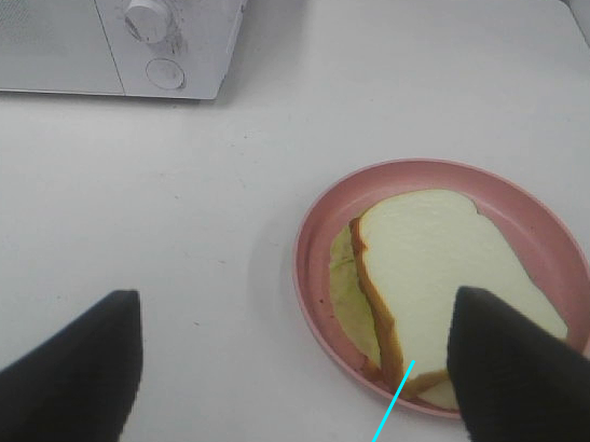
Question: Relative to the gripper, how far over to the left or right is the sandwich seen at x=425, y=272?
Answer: 0.089 m to the right.

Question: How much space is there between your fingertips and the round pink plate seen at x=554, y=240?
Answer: 0.350 m.

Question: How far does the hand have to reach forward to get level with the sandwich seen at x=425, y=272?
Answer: 0.206 m.

